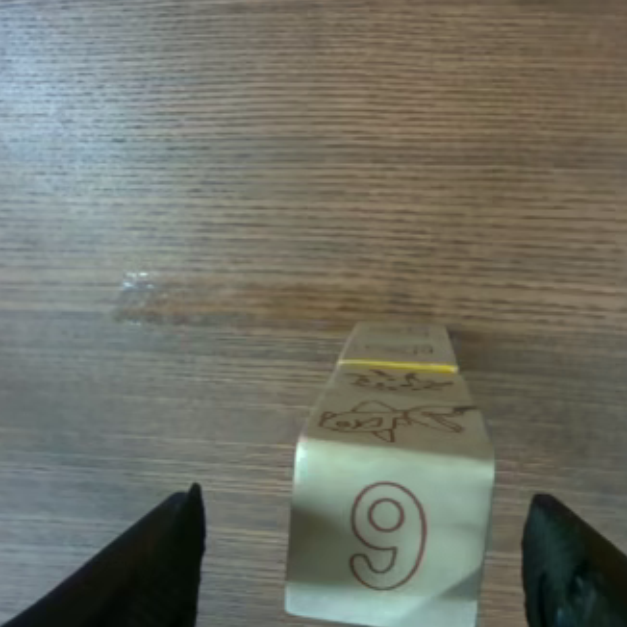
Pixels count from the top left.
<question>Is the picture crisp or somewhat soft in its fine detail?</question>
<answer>It is somewhat soft, with fine details looking slightly blurred.</answer>
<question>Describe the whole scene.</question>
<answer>A pale, block-like object stands on a brown wood-grain surface, with a number and line drawings printed on its sides. Two dark gripper fingers reach in from the lower left and lower right. The rest of the surface is mostly empty, apart from a small shiny mark on the left.</answer>
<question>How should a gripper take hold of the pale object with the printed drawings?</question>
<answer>Line up the fingers on its left and right sides and close them gently so that it isn't crushed or knocked over.</answer>
